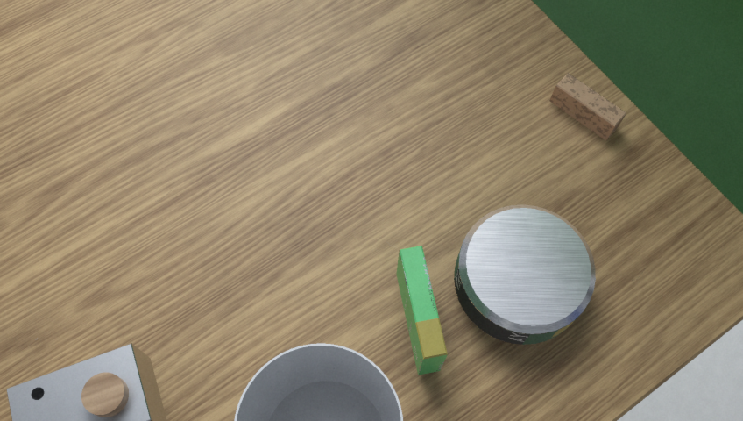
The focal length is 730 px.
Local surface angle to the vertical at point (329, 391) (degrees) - 90°
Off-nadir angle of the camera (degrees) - 24°
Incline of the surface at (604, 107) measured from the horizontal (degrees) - 0°
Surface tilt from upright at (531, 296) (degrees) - 90°
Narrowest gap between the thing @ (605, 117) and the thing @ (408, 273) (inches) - 6.5 in
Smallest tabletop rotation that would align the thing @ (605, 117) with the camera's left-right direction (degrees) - 42°
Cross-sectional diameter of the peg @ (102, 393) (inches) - 0.9 in
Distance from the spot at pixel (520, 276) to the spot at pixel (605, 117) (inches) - 5.6 in
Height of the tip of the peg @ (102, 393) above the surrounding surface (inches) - 0.4 in
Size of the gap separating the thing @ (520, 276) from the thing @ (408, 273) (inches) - 0.8 in
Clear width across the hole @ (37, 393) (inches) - 0.3 in
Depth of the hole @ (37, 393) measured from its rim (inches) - 0.5 in
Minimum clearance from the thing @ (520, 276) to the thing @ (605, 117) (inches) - 3.4 in
